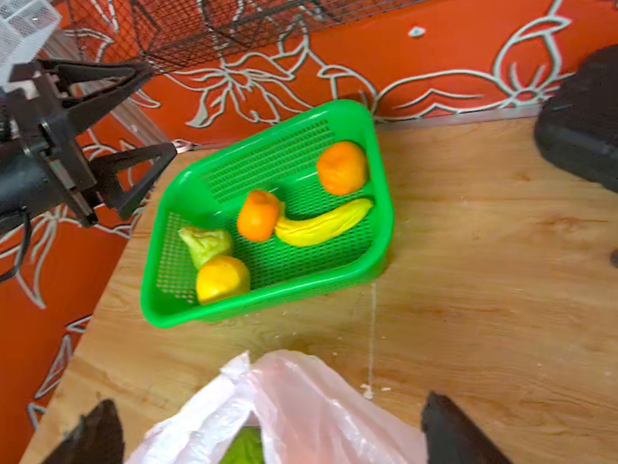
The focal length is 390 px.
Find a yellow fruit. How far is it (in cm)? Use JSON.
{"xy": [301, 234], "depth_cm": 56.3}
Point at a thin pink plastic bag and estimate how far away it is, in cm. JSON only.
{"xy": [344, 456], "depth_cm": 23.1}
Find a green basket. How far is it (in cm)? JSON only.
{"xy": [270, 162], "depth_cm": 65.1}
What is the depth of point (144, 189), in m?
0.36
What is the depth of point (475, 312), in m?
0.43
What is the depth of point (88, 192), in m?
0.33
